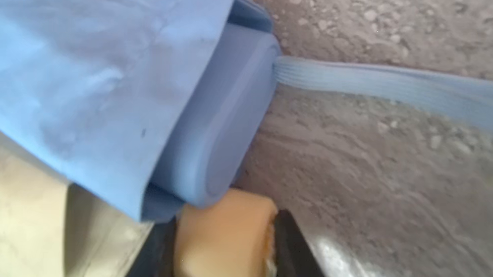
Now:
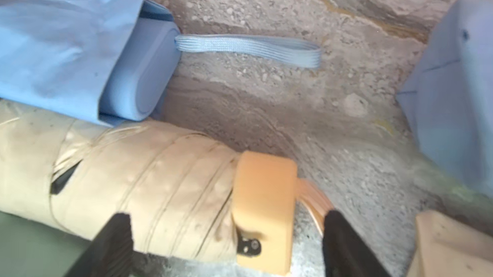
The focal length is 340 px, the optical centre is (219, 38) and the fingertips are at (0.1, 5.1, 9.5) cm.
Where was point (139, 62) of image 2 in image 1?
[217, 108]
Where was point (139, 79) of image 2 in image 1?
[215, 139]
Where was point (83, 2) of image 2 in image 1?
out of view
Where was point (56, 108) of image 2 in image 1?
[73, 177]
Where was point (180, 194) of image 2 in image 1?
out of view
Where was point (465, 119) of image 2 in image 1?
out of view
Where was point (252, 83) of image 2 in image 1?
[408, 148]
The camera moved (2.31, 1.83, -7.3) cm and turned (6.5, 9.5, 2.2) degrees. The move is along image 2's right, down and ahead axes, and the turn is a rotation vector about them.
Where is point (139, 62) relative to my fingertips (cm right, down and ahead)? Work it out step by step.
Match in image 1: (217, 108)
Lens distortion: small
With the camera's turn undone = (217, 108) rotated by (-6.5, -9.5, -2.2) degrees = (163, 152)
Parallax in y = 152 - 62 = 90 px
Pixels from centre = 152 - 38 = 114 px
Depth = (focal length · move down - pixels from centre · move ahead) / parallax = (340 · 1.83 - 114 · (-7.3)) / 90 = (622.2 - (-832.2)) / 90 = 1454.4 / 90 = 16.2 cm
Right of the camera = (x - centre x) · depth / focal length = (139 - 219) · 16.2 / 340 = -3.8 cm
Down from the camera = (y - centre y) · depth / focal length = (62 - 38) · 16.2 / 340 = 1.1 cm
Offset = (right, down, depth) - fingertips = (-3.8, 1.1, 16.2) - (0.1, 5.1, 9.5) = (-3.9, -4.0, 6.7) cm
Between the fingers? no
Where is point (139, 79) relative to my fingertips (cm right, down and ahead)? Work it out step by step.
Match in image 1: (215, 139)
Lens distortion: small
With the camera's turn undone = (215, 139) rotated by (-6.5, -9.5, -2.2) degrees = (161, 186)
Parallax in y = 186 - 79 = 107 px
Pixels from centre = 186 - 38 = 148 px
Depth = (focal length · move down - pixels from centre · move ahead) / parallax = (340 · 1.83 - 148 · (-7.3)) / 107 = (622.2 - (-1080.4)) / 107 = 1702.6 / 107 = 15.9 cm
Right of the camera = (x - centre x) · depth / focal length = (139 - 219) · 15.9 / 340 = -3.7 cm
Down from the camera = (y - centre y) · depth / focal length = (79 - 38) · 15.9 / 340 = 1.9 cm
Offset = (right, down, depth) - fingertips = (-3.7, 1.9, 15.9) - (0.1, 5.1, 9.5) = (-3.8, -3.2, 6.4) cm
Between the fingers? no
